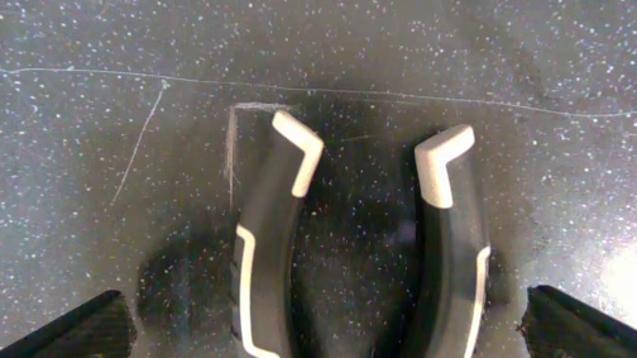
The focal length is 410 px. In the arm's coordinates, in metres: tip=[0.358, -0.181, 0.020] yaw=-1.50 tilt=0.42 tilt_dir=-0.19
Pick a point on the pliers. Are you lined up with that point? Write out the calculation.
Pliers: at (271, 251)
Where the gripper would land: (317, 305)
Offset right in the picture ≈ -0.010 m
Offset up in the picture ≈ 0.019 m
Picture right, in the arm's axes = (cos(yaw), sin(yaw)) = (cos(-1.50), sin(-1.50)) = (0.071, -0.997)
Picture up, in the arm's axes = (-sin(yaw), cos(yaw)) = (0.997, 0.071)
Move = offset right * picture right + offset up * picture up = -0.010 * (0.071, -0.997) + 0.019 * (0.997, 0.071) = (0.018, 0.011) m
New position = tip + move = (0.358, -0.181) + (0.018, 0.011) = (0.376, -0.170) m
Length of the move = sqrt(0.018^2 + 0.011^2) = 0.021 m
Lined up (within 0.02 m)? 0.021 >= 0.02, so no
